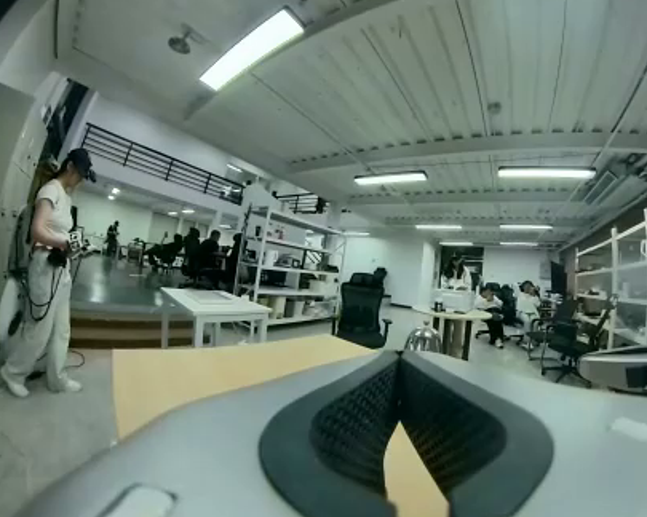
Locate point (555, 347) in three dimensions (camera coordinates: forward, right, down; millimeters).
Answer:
(1799, 2449, 1090)

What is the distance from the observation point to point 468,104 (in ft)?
5.71

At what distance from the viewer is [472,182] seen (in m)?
3.39

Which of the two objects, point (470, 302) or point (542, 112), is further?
point (470, 302)

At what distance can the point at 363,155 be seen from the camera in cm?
321.5

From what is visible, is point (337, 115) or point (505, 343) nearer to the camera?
point (337, 115)

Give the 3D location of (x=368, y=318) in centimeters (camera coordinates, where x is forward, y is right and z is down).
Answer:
(269.8, 48.8, 69.2)

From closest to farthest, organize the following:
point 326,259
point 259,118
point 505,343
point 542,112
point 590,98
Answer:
point 590,98 → point 542,112 → point 259,118 → point 505,343 → point 326,259

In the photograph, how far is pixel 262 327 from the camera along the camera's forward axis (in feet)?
5.96

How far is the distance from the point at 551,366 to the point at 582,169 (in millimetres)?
2542

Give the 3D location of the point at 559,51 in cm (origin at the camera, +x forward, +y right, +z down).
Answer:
(78.8, 157.8, -150.7)

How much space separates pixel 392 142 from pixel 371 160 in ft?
1.32

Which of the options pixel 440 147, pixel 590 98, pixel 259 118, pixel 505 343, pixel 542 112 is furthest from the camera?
pixel 505 343

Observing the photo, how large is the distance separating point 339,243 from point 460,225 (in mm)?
2628

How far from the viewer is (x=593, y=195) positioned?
203.5 cm

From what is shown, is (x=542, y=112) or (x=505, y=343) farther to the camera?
(x=505, y=343)

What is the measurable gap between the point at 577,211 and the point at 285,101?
17.906 ft

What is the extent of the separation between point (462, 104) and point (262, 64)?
1.87 meters

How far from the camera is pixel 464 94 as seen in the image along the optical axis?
1650 millimetres

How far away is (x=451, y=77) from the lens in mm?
1502

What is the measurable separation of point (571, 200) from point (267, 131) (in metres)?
5.08

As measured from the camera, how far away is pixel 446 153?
8.036ft

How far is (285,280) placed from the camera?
4.92m
